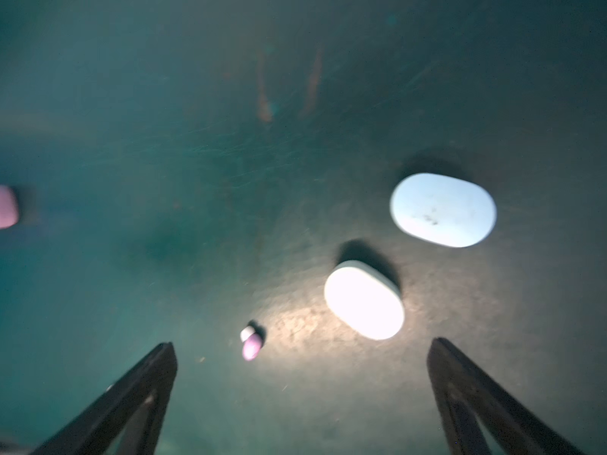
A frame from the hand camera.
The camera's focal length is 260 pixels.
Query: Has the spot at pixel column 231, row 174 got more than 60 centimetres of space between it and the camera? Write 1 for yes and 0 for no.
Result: 0
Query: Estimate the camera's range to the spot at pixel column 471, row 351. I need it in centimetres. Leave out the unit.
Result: 20
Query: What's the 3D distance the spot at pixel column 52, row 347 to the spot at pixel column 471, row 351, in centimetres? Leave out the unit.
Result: 56
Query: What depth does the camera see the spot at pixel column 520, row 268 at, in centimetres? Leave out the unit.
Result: 18
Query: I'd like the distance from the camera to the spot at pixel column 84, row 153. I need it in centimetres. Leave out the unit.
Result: 30
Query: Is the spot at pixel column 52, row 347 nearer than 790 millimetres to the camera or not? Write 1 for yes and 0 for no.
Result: 1
